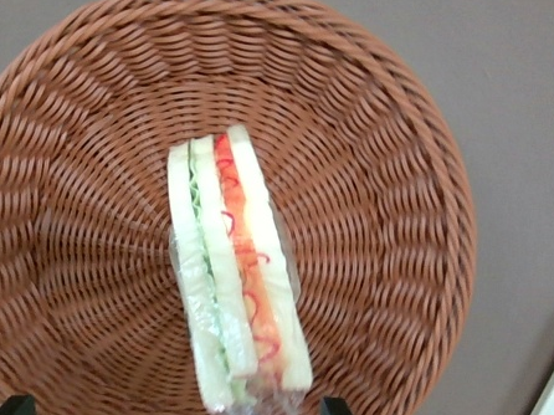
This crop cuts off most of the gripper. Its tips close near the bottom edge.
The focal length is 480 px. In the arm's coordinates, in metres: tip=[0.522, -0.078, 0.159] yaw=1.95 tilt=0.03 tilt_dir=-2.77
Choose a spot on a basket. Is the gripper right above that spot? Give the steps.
Basket: at (60, 290)
Going straight down, the gripper lands at: (187, 360)
Error right in the image ≈ -0.088 m
Error up in the image ≈ 0.007 m
Image right, in the arm's axes = (cos(yaw), sin(yaw)) = (cos(1.95), sin(1.95)) = (-0.370, 0.929)
Image up, in the arm's axes = (-sin(yaw), cos(yaw)) = (-0.929, -0.370)
Move = error right · image right + error up · image up = -0.088 · (-0.370, 0.929) + 0.007 · (-0.929, -0.370) = (0.026, -0.084) m
New position = tip + move = (0.522, -0.078) + (0.026, -0.084) = (0.548, -0.162) m
Length of the move = √(0.026² + (-0.084)²) = 0.088 m
Lined up (within 0.02 m)? 0.088 ≥ 0.02, so no
